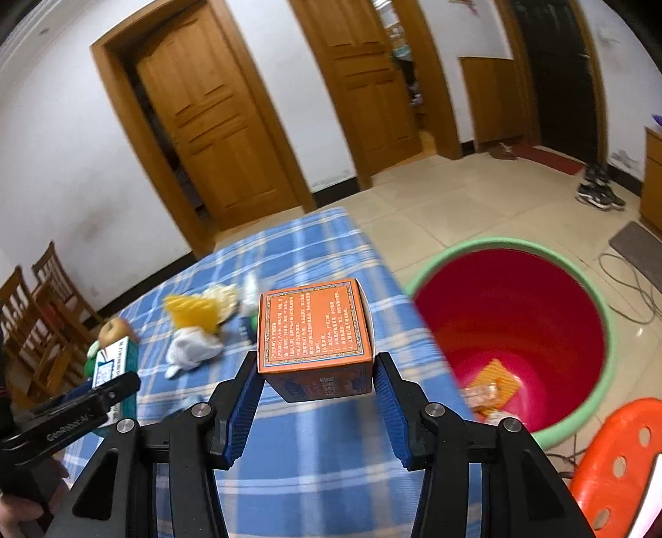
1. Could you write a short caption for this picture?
A robot gripper works over a cloth-covered table in a tiled room with wooden doors.
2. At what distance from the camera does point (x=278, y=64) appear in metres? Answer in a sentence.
Looking through the camera, point (x=278, y=64) is about 1.34 m away.
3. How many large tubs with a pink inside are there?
There is one large tub with a pink inside.
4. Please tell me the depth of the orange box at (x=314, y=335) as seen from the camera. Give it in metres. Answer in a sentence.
The camera is separated from the orange box at (x=314, y=335) by 0.11 m.
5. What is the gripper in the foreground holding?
A small orange box with white writing
